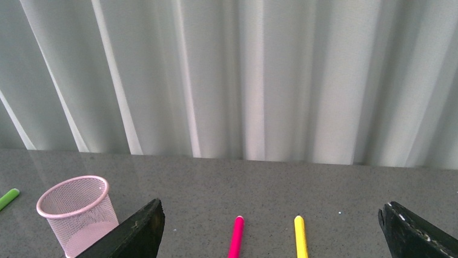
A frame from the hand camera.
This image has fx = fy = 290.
**Question:** Would sliding the pink pen at [234, 252] rightward in the image start closing the horizontal gap to the cup at [78, 213]?
1: no
2: yes
**Answer:** 1

**Question:** Would the NumPy slice img[:, img.shape[1] // 2:] include the cup at [78, 213]?
1: no
2: yes
**Answer:** 1

**Question:** If you crop this photo a little at a time from the bottom edge, which of the cup at [78, 213] or the pink pen at [234, 252] gets cut off first?
1: the pink pen
2: the cup
**Answer:** 1

